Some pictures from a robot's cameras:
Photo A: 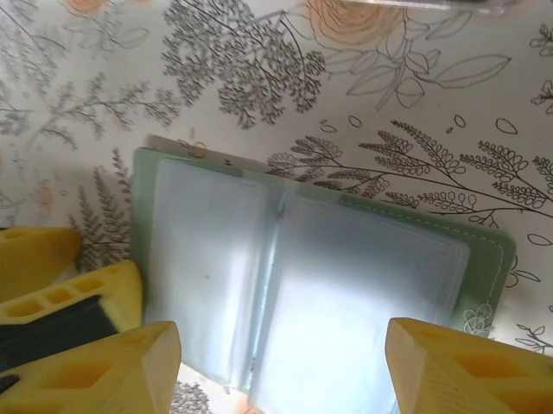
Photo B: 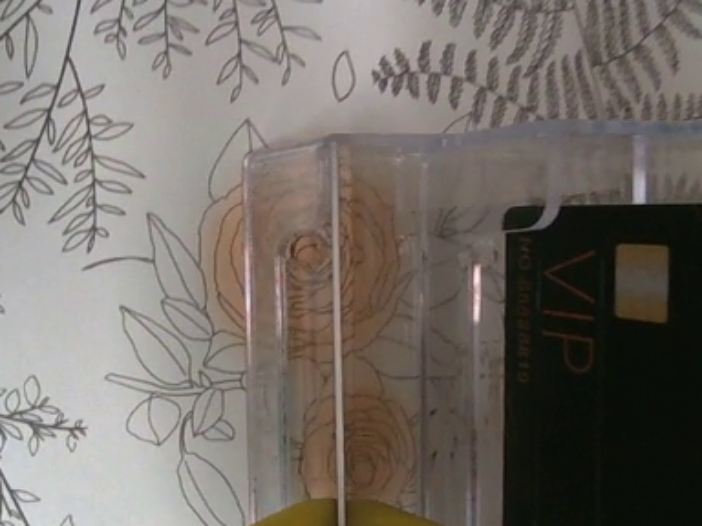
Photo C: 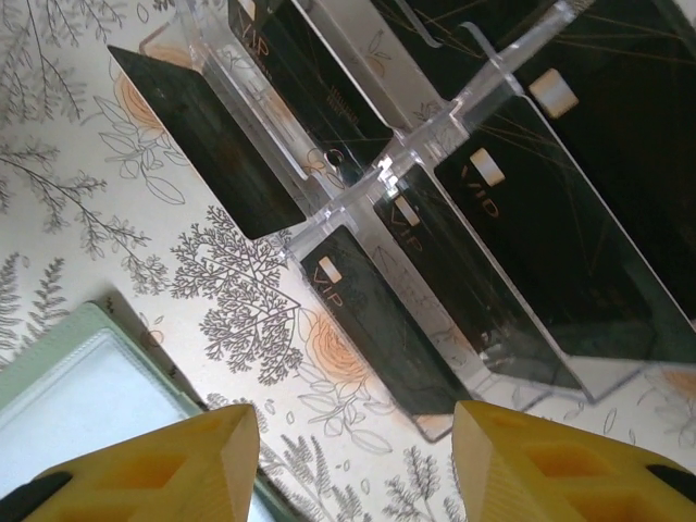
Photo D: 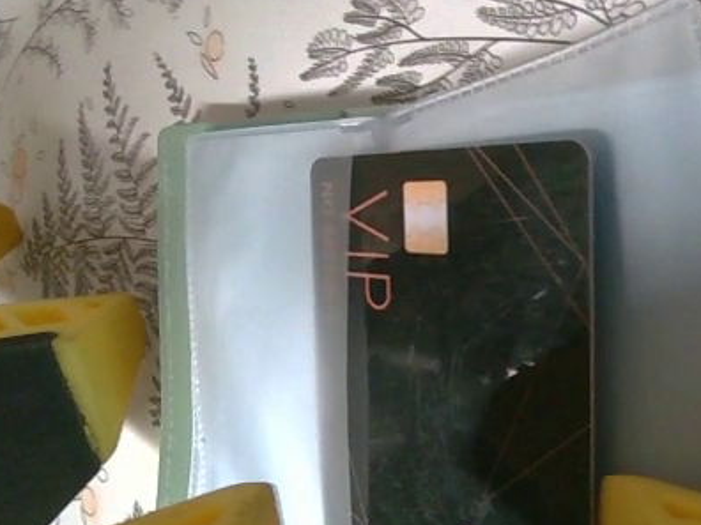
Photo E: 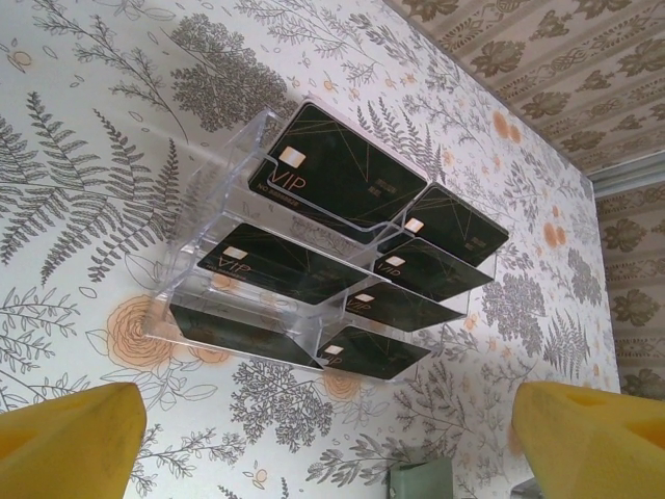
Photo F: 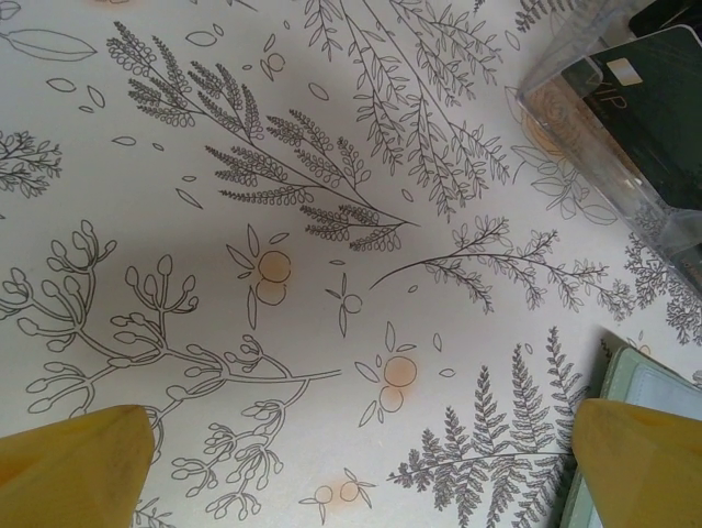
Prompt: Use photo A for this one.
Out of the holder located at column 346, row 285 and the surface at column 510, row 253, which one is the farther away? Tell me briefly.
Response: The holder located at column 346, row 285 is more distant.

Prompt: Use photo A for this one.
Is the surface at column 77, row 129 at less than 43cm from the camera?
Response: yep

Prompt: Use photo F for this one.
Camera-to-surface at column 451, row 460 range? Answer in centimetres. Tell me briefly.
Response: The camera is 15.9cm from the surface at column 451, row 460.

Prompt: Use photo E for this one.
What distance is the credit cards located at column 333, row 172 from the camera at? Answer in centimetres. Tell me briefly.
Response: 21.0cm from the camera.

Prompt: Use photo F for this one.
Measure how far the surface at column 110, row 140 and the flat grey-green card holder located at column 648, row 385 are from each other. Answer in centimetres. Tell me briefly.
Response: About 23.2cm, straight-line.

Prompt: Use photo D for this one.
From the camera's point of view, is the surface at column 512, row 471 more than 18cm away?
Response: nope

